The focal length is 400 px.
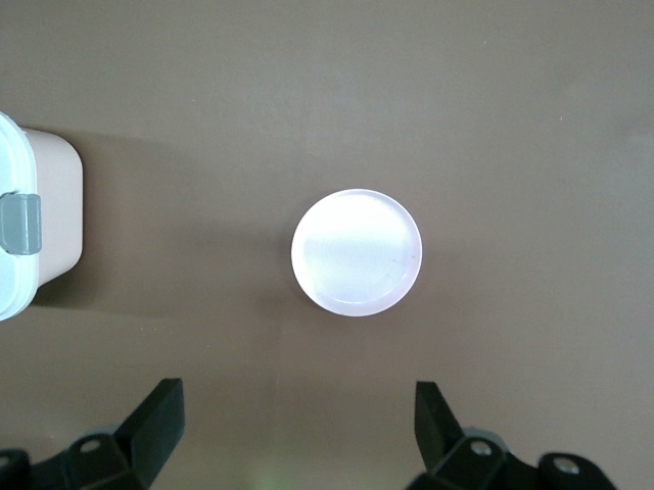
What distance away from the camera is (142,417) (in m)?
0.122

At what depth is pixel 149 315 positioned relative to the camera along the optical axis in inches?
23.45

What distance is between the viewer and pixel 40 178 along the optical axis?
1.403 ft

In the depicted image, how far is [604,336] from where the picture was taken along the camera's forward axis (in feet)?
2.003

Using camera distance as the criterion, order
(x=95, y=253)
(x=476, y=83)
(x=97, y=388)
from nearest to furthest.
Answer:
(x=476, y=83) → (x=95, y=253) → (x=97, y=388)

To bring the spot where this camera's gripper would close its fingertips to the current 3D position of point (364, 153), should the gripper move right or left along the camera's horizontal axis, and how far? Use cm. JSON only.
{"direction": "right", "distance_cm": 5.9}

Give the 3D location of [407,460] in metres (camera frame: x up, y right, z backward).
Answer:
(-0.354, 0.128, -0.648)

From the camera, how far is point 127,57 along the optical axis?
0.524 meters

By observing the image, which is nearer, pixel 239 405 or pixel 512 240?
pixel 512 240

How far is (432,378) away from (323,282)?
23.4 cm

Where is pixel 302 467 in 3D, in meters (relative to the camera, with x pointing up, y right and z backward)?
(-0.364, -0.044, -0.649)

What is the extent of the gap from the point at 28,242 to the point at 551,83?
2.206 ft

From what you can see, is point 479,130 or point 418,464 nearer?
point 479,130

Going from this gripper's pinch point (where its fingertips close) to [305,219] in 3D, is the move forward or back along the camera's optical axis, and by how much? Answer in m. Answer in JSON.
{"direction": "forward", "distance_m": 0.390}

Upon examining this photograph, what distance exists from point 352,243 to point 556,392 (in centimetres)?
41.2

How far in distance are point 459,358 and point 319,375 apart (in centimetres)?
22.0

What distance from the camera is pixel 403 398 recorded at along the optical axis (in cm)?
62.7

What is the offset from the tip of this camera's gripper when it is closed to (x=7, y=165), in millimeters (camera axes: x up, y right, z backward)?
(142, -317, -235)

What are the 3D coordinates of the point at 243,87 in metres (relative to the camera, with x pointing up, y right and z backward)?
(0.216, -0.116, -0.533)

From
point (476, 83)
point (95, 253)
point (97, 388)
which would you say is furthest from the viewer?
point (97, 388)

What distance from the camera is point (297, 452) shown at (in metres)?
0.643

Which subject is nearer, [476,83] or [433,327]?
[476,83]

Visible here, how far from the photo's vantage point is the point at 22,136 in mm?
407

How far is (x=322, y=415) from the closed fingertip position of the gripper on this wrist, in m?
0.513

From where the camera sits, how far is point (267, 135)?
1.791 feet

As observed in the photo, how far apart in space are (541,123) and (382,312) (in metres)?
0.351

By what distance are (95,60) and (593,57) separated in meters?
0.670
